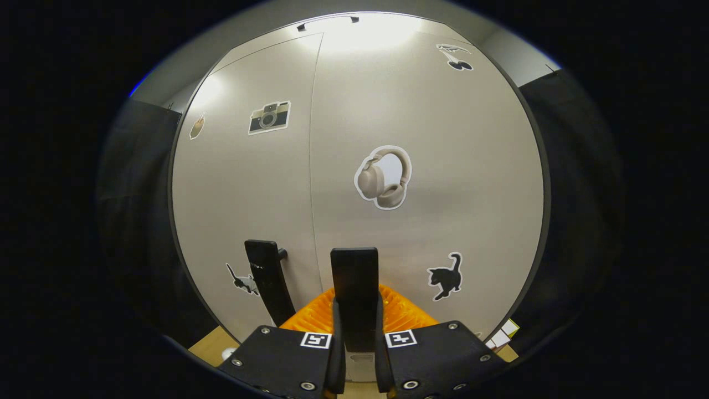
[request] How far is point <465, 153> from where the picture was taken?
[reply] About 140 millimeters
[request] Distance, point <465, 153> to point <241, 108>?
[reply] About 257 millimeters
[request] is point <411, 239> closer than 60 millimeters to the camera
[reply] No
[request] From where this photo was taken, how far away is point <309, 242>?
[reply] About 153 millimeters
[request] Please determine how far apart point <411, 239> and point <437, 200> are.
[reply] About 44 millimeters
